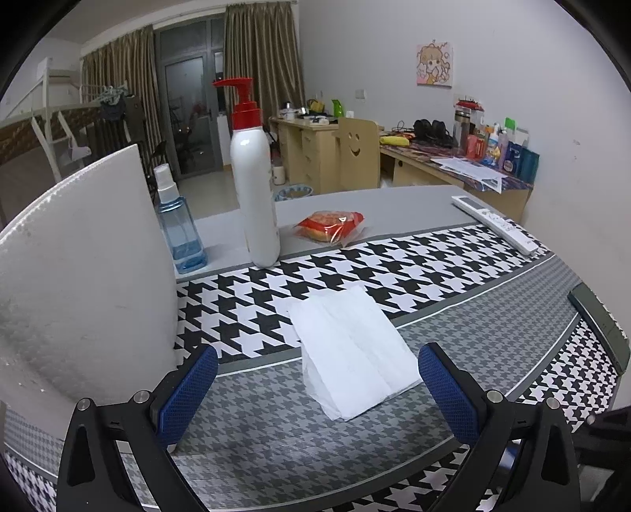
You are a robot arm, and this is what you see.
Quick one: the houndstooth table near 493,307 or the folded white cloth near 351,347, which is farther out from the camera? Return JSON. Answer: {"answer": "houndstooth table"}
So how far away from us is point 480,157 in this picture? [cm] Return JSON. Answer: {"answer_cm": 82.8}
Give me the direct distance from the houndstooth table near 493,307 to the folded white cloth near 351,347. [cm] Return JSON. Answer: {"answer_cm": 16.6}
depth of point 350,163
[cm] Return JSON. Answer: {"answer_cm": 109.5}
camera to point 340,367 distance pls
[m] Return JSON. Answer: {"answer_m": 0.161}
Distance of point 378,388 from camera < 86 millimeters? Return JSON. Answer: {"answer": false}
